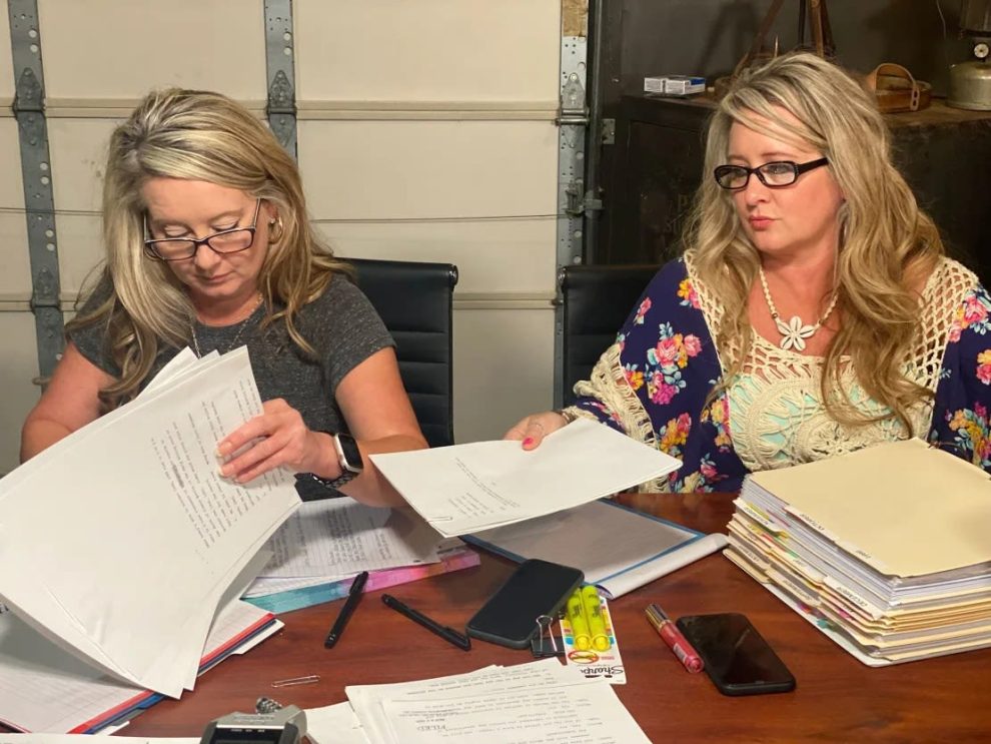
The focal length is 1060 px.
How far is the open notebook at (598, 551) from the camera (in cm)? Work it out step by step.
Opposite edges: (463, 538), (726, 545)
True size parallel to the image plane ≈ 34.0 cm
Apparent size = sqrt((726 - 463)^2 + (545 - 538)^2) = 263 px
Depth = focal length * true size / apparent size = 1060 * 34.0 / 263 = 137.0 cm
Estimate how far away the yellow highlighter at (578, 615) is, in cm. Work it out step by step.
Opposite edges: (574, 592), (587, 650)
True size parallel to the image plane ≈ 6.7 cm
Apparent size = sqrt((587 - 574)^2 + (650 - 592)^2) = 59 px
Depth = focal length * true size / apparent size = 1060 * 6.7 / 59 = 120.4 cm
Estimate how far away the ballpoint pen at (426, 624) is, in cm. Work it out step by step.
Opposite edges: (381, 595), (471, 646)
True size parallel to the image plane ≈ 11.5 cm
Apparent size = sqrt((471 - 381)^2 + (646 - 595)^2) = 103 px
Depth = focal length * true size / apparent size = 1060 * 11.5 / 103 = 118.3 cm
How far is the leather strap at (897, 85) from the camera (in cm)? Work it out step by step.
Opposite edges: (866, 87), (931, 87)
True size parallel to the image plane ≈ 17.6 cm
Apparent size = 931 - 866 = 65 px
Depth = focal length * true size / apparent size = 1060 * 17.6 / 65 = 287.0 cm
